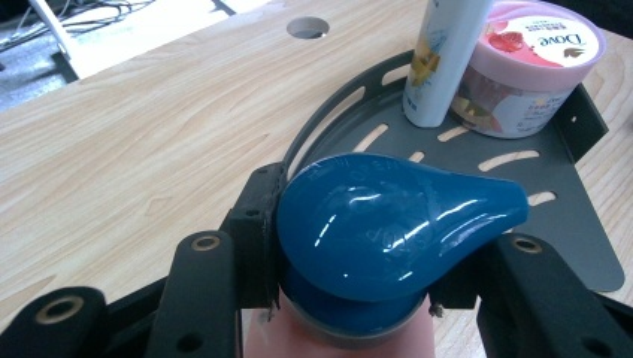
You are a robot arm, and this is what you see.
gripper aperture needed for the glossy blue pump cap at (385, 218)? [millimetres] 46 millimetres or so.
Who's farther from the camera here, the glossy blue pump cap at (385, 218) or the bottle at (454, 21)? The bottle is the farther one.
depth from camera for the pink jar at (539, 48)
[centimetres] It's roughly 22.6 centimetres from the lens.
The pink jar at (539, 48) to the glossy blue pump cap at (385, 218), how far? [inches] Estimated: 9.2 inches.
